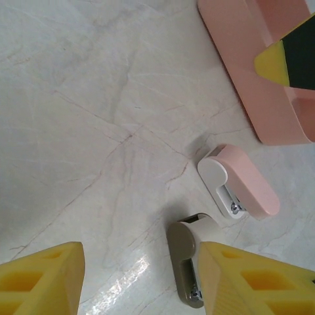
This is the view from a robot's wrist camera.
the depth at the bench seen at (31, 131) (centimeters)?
14.4 cm
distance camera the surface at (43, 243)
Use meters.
0.138 m
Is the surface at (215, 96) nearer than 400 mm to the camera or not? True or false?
True
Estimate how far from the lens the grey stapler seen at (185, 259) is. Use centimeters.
17.6 cm
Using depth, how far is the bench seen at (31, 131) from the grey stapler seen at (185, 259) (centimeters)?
12.8 cm
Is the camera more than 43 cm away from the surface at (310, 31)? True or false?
False
